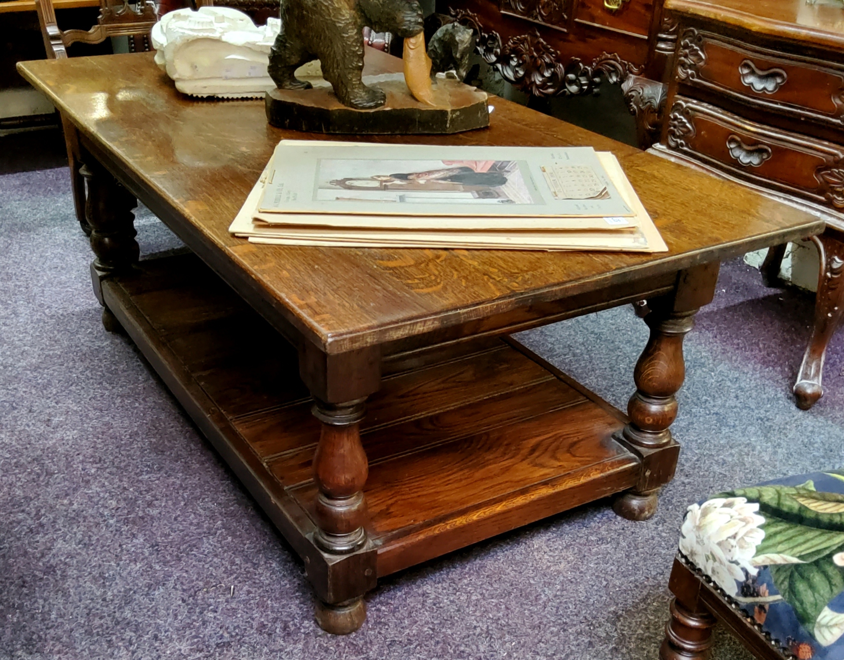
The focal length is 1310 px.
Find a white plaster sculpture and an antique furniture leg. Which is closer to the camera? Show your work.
White plaster sculpture: pixel (214, 52), depth ≈ 244.4 cm
Antique furniture leg: pixel (339, 485), depth ≈ 184.4 cm
Compare the depths: 184.4 < 244.4
Answer: antique furniture leg
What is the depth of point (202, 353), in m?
2.42
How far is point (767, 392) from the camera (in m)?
2.63
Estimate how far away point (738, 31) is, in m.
2.44
